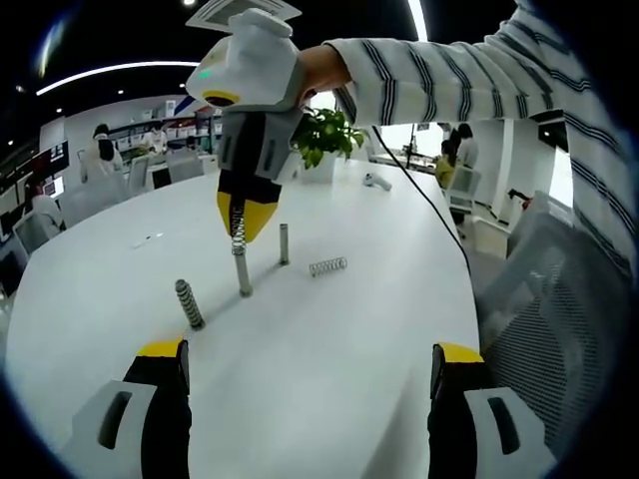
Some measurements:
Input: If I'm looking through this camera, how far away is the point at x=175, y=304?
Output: 208 millimeters.
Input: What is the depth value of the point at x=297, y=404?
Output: 129 millimeters.
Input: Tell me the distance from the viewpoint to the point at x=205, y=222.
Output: 431 millimeters.
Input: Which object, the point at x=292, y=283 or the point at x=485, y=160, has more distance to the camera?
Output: The point at x=485, y=160.
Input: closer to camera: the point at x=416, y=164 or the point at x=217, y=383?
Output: The point at x=217, y=383.
